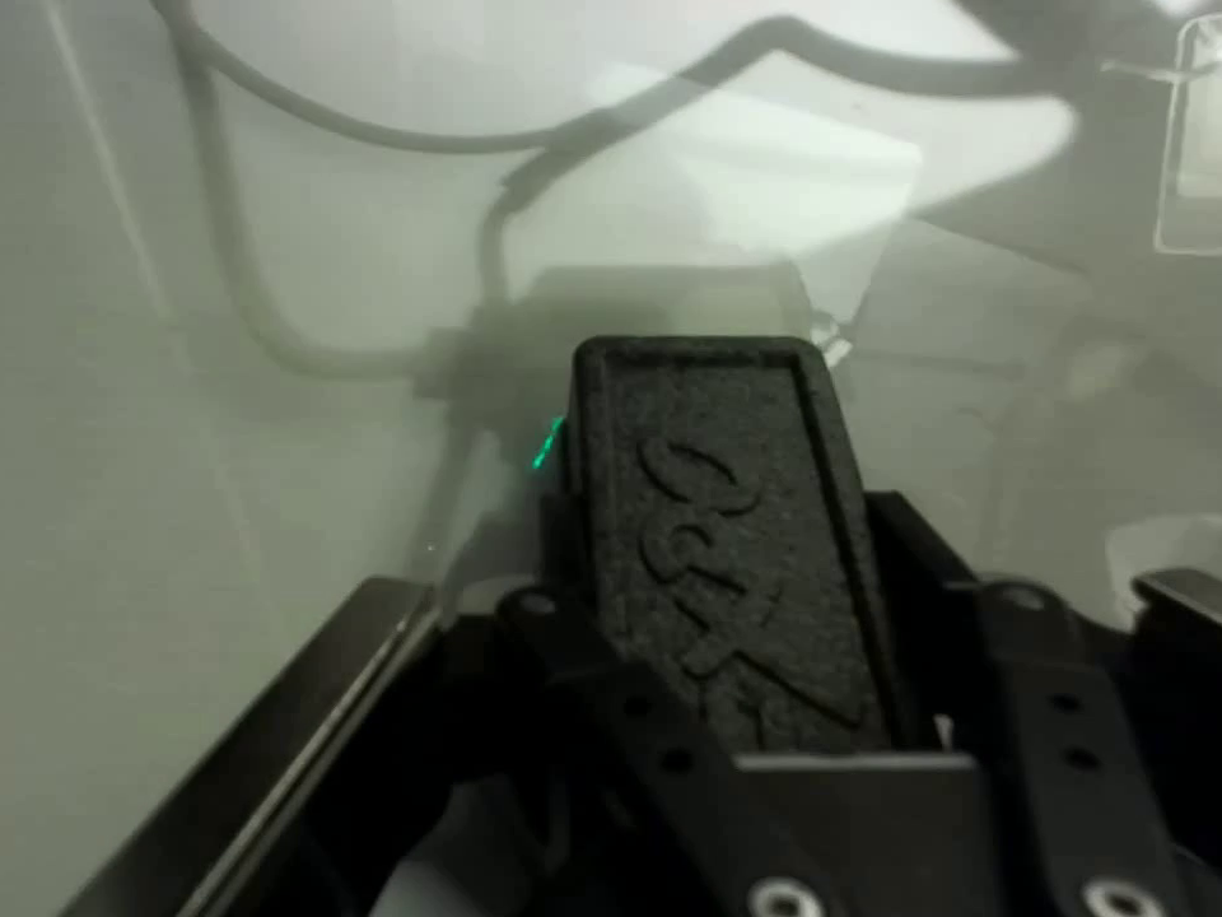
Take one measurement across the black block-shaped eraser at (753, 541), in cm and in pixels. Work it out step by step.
Real span ≈ 4.9 cm
Opposite edges: (582, 581), (866, 515)
Apparent span = √((866 − 582)² + (581 − 515)²) = 292 px
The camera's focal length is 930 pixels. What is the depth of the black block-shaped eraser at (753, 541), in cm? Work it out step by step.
Depth = focal length × real span / apparent span = 930 × 4.9 / 292 = 15.6 cm
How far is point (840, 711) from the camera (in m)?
0.131
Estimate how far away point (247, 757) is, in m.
0.093
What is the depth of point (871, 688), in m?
0.134
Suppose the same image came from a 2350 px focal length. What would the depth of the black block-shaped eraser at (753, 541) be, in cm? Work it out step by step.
Depth = focal length × real span / apparent span = 2350 × 4.9 / 292 = 39.4 cm
